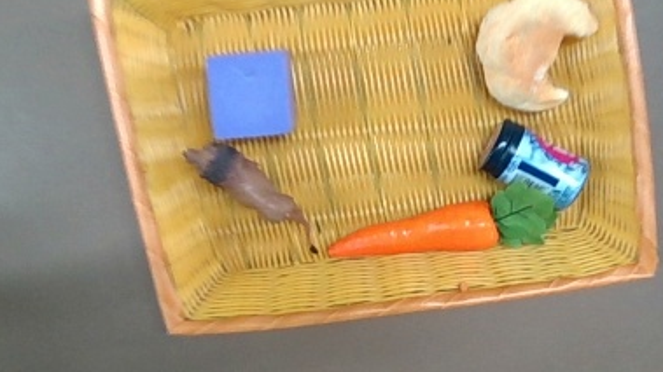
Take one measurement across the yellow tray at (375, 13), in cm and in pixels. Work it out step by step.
True size ≈ 39.5 cm
Edge pixels: (124, 161), (642, 87)
Size in pixels = √((642 - 124)² + (161 - 87)²) = 523 px
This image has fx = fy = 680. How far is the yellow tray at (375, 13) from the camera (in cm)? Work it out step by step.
Distance from the camera = focal length × true size / size in pixels = 680 × 39.5 / 523 = 51.4 cm
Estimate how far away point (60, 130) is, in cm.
57.8
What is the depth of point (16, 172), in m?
0.583
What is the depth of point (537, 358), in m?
0.597
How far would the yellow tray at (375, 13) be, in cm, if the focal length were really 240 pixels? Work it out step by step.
Distance from the camera = focal length × true size / size in pixels = 240 × 39.5 / 523 = 18.1 cm
